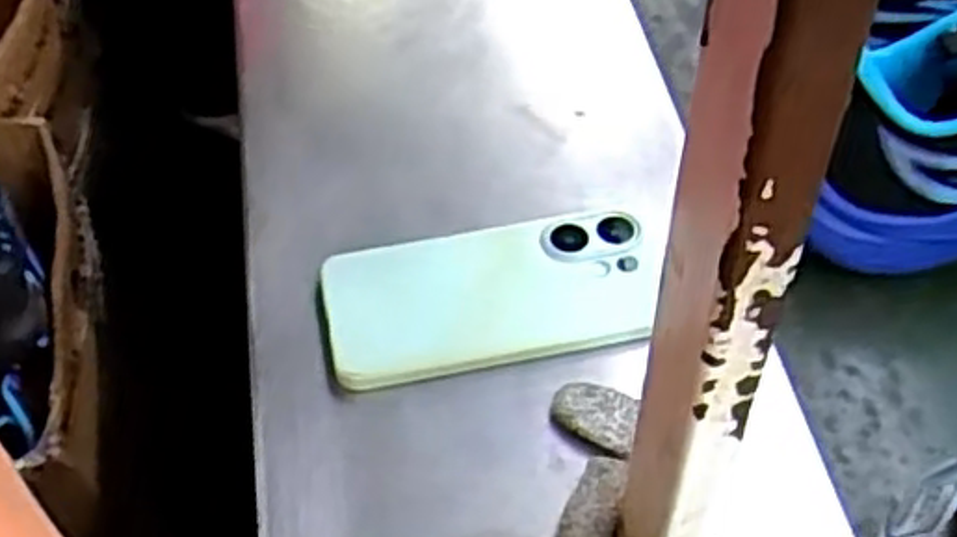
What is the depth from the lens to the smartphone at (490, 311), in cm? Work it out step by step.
Edges: (325, 326), (660, 269)
Actual size across the view ≈ 16.1 cm
Size in pixels = √((660 − 325)² + (326 − 269)²) = 340 px
Focal length ≈ 1130 px
Depth = focal length × actual size ÷ size in pixels = 1130 × 16.1 ÷ 340 = 53.5 cm
